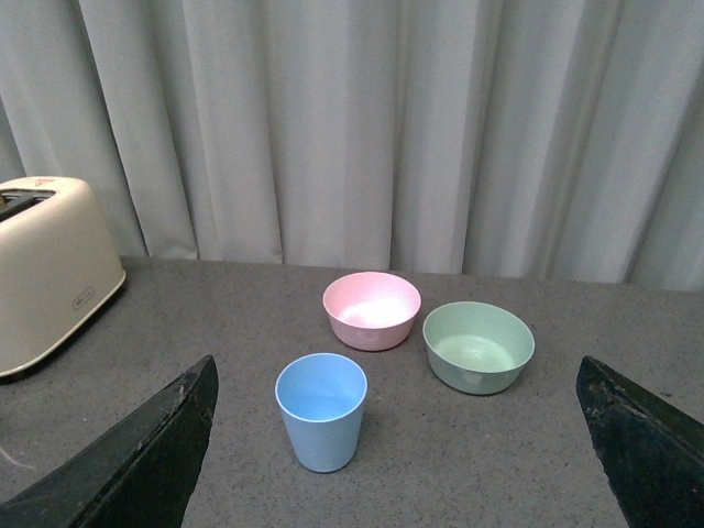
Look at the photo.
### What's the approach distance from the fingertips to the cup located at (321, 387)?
About 22.3 cm

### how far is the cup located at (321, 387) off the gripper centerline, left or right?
Left by 3.8 cm

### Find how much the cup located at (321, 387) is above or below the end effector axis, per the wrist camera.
Down by 23.1 cm

